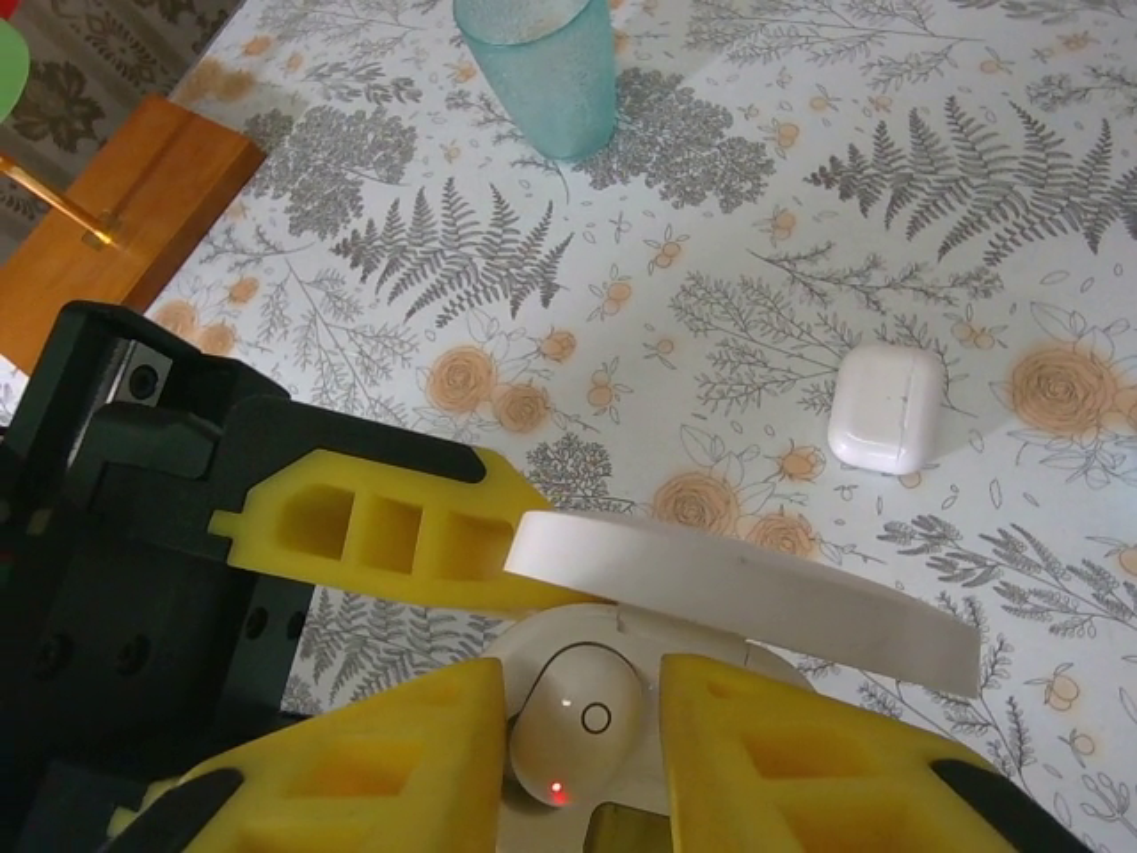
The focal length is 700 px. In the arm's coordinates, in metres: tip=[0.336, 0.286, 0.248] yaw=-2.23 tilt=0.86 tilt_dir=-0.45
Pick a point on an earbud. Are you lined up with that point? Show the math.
Earbud: pixel (578, 722)
Spot straight below the gripper: (582, 690)
Offset right in the image: about -0.001 m
Offset up in the image: about -0.004 m
Image right, in the arm's axes = (cos(yaw), sin(yaw)) = (cos(-2.23), sin(-2.23)) = (-0.612, -0.790)
Image up, in the arm's axes = (-sin(yaw), cos(yaw)) = (0.790, -0.612)
Move = offset right * image right + offset up * image up = -0.001 * (-0.612, -0.790) + (-0.004) * (0.790, -0.612) = (-0.003, 0.003) m
Target = tip + move = (0.336, 0.286) + (-0.003, 0.003) = (0.333, 0.289) m
Distance to move = sqrt((-0.003)^2 + 0.003^2) = 0.004 m
Lined up (within 0.02 m)? 0.004 < 0.02, so yes
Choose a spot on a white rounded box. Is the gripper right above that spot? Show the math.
White rounded box: pixel (883, 406)
Spot straight below the gripper: (582, 690)
Offset right in the image: about 0.091 m
Offset up in the image: about 0.120 m
Image right, in the arm's axes = (cos(yaw), sin(yaw)) = (cos(-2.23), sin(-2.23)) = (-0.612, -0.790)
Image up, in the arm's axes = (-sin(yaw), cos(yaw)) = (0.790, -0.612)
Move = offset right * image right + offset up * image up = 0.091 * (-0.612, -0.790) + 0.120 * (0.790, -0.612) = (0.039, -0.145) m
Target = tip + move = (0.336, 0.286) + (0.039, -0.145) = (0.375, 0.141) m
Distance to move = sqrt(0.039^2 + (-0.145)^2) = 0.150 m
Lined up (within 0.02 m)? 0.150 >= 0.02, so no
